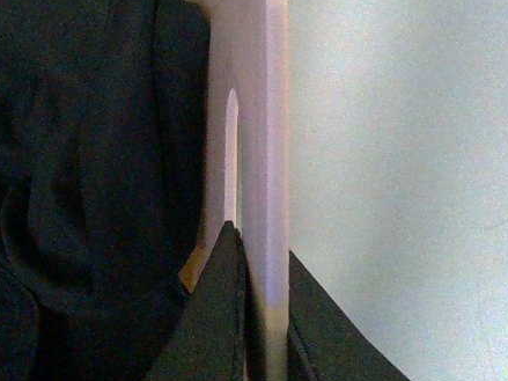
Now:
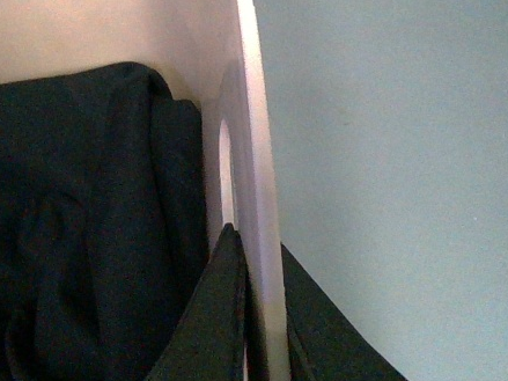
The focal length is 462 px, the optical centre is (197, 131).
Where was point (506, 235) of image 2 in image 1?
out of view
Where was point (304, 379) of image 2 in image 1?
on the gripper
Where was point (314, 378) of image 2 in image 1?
on the gripper
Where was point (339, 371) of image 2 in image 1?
on the gripper
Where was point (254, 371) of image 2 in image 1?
on the gripper
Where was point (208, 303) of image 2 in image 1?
on the gripper
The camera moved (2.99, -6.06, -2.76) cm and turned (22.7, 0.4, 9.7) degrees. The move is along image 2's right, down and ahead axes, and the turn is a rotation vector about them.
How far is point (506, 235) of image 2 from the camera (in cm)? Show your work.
In image 1: out of view, so can't triangulate
Depth ≈ 39.6 cm
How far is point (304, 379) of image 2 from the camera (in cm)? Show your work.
In image 1: it moves with the camera, so can't triangulate
Depth ≈ 6.2 cm
